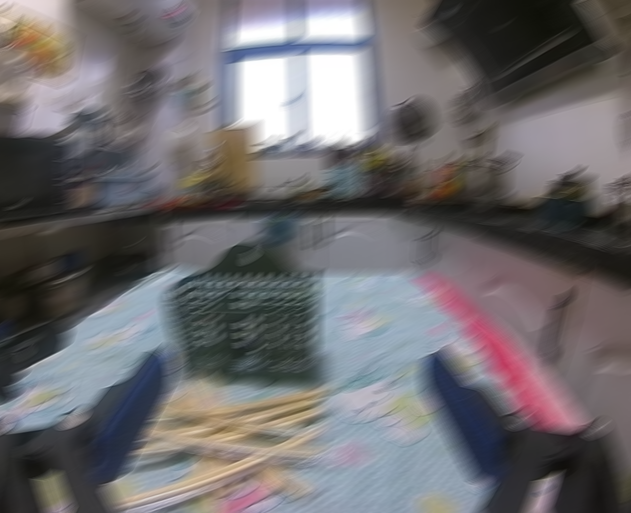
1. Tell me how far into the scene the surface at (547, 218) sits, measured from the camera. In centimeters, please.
57.2
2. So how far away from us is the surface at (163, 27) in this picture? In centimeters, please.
138.1
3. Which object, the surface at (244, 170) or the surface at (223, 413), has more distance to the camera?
surface at (244, 170)
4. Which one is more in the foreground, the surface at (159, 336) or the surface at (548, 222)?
surface at (159, 336)
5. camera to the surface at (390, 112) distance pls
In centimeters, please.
194.7
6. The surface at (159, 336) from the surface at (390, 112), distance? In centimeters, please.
202.2
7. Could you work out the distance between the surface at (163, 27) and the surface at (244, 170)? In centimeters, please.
116.0
